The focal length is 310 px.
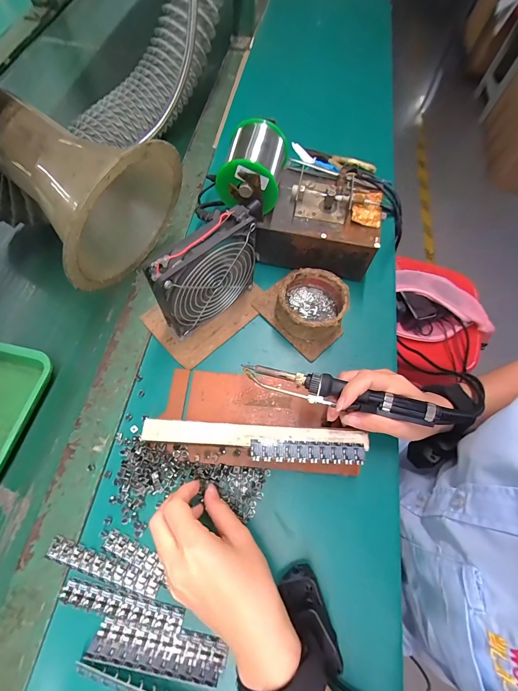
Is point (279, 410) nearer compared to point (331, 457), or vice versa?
point (331, 457)

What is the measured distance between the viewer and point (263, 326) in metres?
0.397

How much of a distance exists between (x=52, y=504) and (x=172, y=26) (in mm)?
650

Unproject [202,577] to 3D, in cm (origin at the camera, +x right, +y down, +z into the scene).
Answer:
(-3.9, 16.2, 21.7)

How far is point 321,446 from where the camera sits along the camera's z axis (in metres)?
0.300

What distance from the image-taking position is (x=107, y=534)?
29.7cm

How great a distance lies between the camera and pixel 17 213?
403 mm

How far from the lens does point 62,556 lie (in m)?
0.288

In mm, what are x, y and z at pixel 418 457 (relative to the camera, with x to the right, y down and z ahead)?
(187, 131, 365)

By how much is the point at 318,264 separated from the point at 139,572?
1.276 feet

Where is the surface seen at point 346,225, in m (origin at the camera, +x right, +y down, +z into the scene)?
(0.106, -0.146, 0.380)

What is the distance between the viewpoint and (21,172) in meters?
0.315

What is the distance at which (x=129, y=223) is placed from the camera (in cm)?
39.2

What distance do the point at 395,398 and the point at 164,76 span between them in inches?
22.11

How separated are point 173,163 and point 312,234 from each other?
0.174 m

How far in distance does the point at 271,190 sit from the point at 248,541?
33.7 centimetres

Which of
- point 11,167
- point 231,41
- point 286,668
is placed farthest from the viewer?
point 231,41

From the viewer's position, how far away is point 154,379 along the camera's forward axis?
0.363 meters

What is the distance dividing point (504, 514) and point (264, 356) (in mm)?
255

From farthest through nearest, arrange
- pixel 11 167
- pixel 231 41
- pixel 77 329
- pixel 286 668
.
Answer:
pixel 231 41
pixel 77 329
pixel 11 167
pixel 286 668

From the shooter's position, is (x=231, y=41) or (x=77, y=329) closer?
(x=77, y=329)

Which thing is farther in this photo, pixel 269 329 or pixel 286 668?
pixel 269 329

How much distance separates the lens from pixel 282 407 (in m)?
0.349
